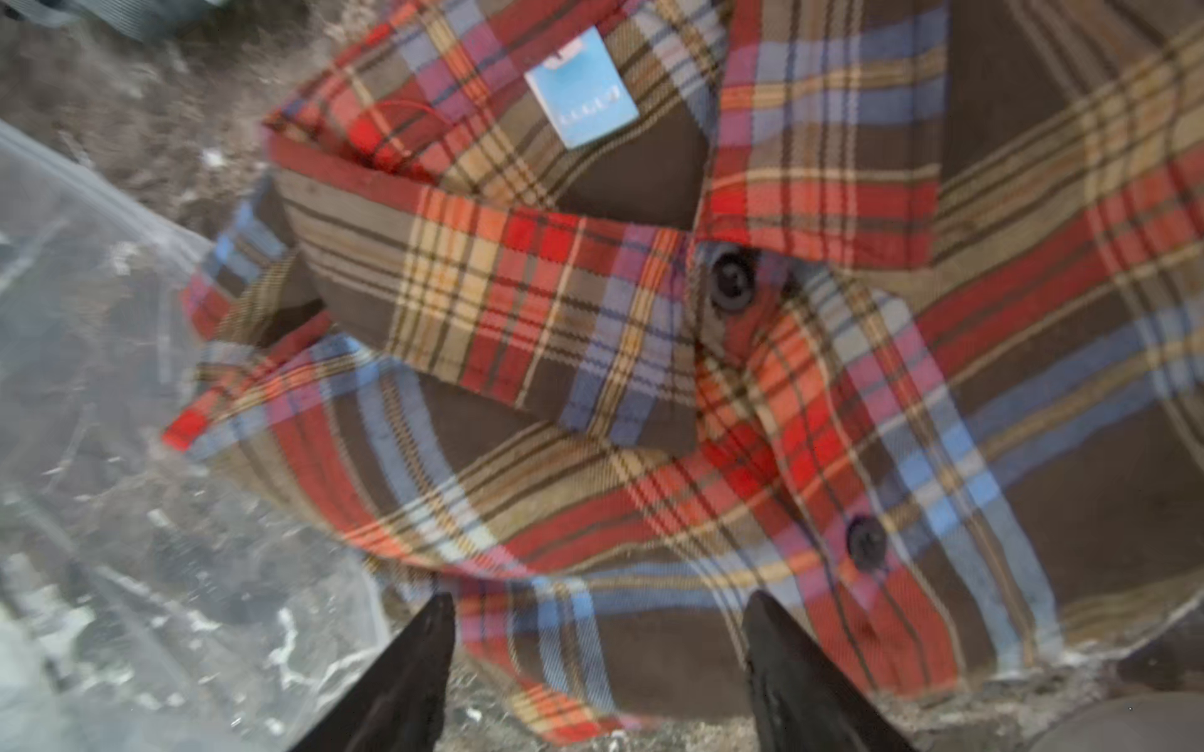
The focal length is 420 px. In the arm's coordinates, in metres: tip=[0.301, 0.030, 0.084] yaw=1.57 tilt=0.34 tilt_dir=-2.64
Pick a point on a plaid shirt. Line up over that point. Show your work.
Plaid shirt: pixel (596, 450)
Where the gripper would land: (615, 548)
Error right in the picture ≈ -0.006 m
Error up in the picture ≈ 0.028 m
Picture right, in the arm's axes = (cos(yaw), sin(yaw)) = (cos(1.57), sin(1.57)) = (0.001, 1.000)
Picture up, in the arm's axes = (-sin(yaw), cos(yaw)) = (-1.000, 0.001)
Move = error right × picture right + error up × picture up = -0.006 × (0.001, 1.000) + 0.028 × (-1.000, 0.001) = (-0.028, -0.006) m
Target = tip + move = (0.301, 0.030) + (-0.028, -0.006) = (0.273, 0.024) m
Distance to move = √((-0.028)² + (-0.006)²) = 0.029 m
Lined up before the move (within 0.02 m)? 0.029 ≥ 0.02, so no
